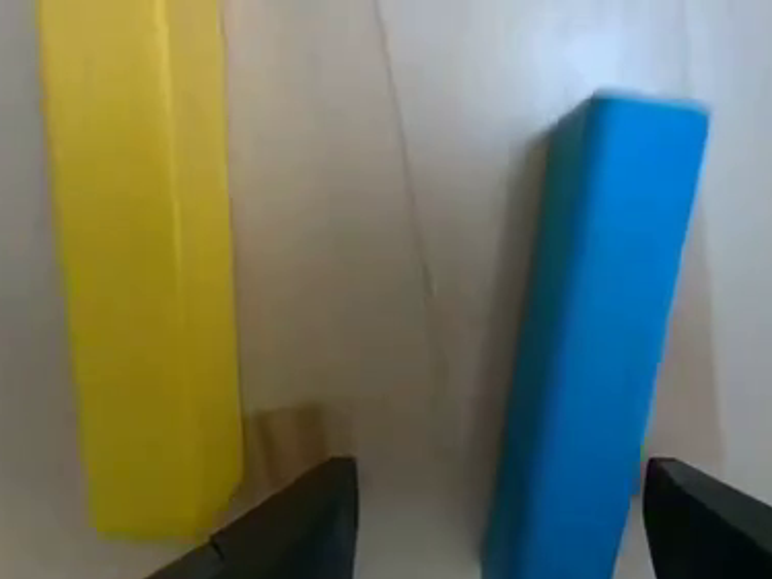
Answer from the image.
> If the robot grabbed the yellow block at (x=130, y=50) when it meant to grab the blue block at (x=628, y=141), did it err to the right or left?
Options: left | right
left
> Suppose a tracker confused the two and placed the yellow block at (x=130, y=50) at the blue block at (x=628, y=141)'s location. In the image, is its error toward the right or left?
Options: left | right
right
